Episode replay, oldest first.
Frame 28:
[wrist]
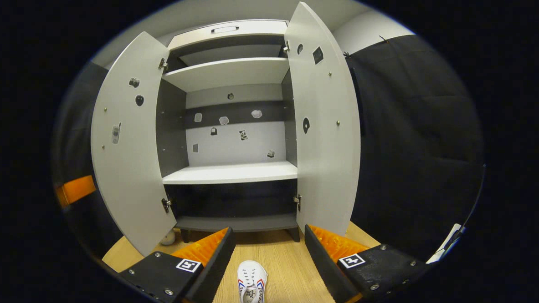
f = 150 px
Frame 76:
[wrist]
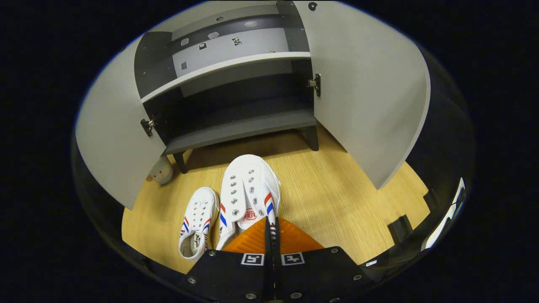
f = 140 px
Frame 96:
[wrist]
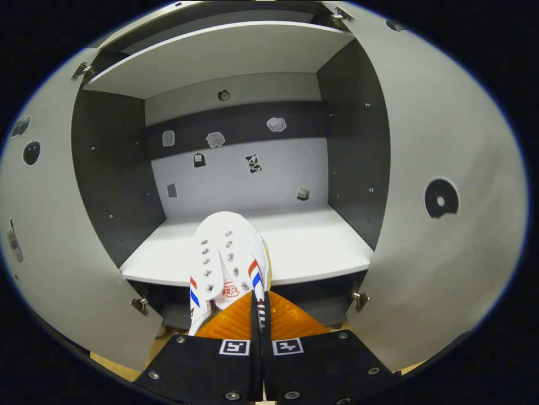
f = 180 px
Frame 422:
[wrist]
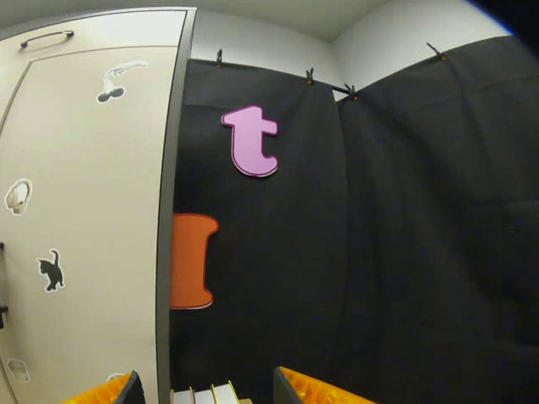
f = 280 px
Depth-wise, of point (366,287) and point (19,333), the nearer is point (19,333).
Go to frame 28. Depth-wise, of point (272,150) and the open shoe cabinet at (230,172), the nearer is the open shoe cabinet at (230,172).
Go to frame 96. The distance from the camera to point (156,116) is 38.3 cm.
